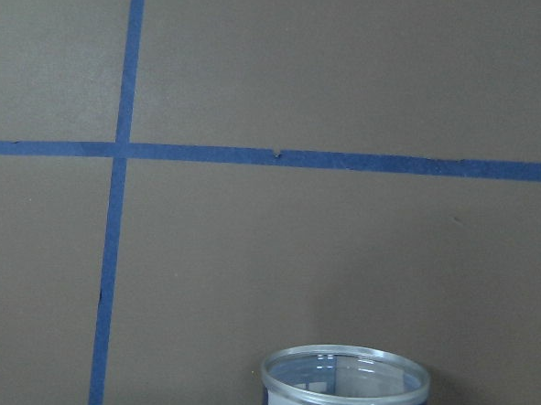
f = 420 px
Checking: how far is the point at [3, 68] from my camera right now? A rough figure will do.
About 30 centimeters
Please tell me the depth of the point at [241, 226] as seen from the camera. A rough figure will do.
About 26 centimeters
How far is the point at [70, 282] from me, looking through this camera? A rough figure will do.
About 28 centimeters
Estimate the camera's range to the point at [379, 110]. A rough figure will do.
About 24 centimeters
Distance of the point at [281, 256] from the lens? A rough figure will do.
About 25 centimeters
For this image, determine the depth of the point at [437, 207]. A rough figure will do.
About 23 centimeters
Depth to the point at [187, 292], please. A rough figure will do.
About 26 centimeters
